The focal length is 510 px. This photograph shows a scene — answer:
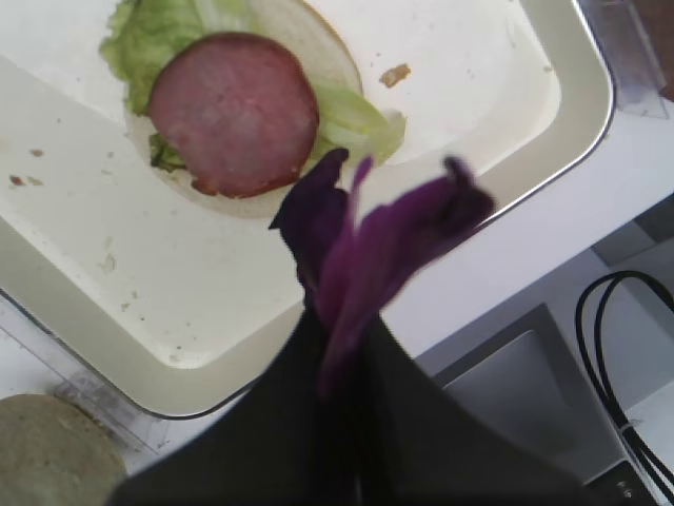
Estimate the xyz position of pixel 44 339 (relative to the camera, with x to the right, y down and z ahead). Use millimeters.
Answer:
(-140, 53, 248)

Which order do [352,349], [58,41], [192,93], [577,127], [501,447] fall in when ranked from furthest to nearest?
1. [577,127]
2. [58,41]
3. [192,93]
4. [352,349]
5. [501,447]

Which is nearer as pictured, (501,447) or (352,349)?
(501,447)

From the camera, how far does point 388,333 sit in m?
0.103

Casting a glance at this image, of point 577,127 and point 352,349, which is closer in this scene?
point 352,349

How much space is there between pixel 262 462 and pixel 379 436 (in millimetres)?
17

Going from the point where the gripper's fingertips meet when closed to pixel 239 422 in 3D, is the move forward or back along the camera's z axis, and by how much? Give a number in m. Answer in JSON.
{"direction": "back", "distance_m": 0.048}

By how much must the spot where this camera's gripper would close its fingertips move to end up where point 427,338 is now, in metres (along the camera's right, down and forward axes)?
(0.047, 0.031, 0.157)

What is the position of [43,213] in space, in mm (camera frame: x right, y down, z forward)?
(-127, -7, 224)

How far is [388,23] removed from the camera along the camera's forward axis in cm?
21.4

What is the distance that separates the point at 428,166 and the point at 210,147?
10.2 cm

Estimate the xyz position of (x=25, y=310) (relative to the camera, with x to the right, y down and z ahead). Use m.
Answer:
(-0.127, 0.033, 0.212)

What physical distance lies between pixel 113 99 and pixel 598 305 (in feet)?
1.216

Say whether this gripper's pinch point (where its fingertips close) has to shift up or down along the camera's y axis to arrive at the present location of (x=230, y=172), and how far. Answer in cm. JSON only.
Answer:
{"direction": "up", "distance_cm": 4.9}

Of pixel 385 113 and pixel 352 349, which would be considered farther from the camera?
pixel 385 113

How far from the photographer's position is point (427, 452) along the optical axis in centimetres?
6.3

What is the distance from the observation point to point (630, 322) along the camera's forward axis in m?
0.413

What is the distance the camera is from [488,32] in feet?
0.724

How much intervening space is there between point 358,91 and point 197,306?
12.7 cm

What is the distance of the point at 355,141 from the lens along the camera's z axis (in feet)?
0.706

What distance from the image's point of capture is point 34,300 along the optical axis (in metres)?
0.217

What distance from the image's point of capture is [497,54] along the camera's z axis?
22.5 centimetres

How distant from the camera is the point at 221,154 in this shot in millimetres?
191

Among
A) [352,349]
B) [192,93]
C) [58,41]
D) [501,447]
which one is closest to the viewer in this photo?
[501,447]

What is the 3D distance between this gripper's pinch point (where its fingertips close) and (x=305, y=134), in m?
0.096

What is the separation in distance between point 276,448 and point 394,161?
0.184 m
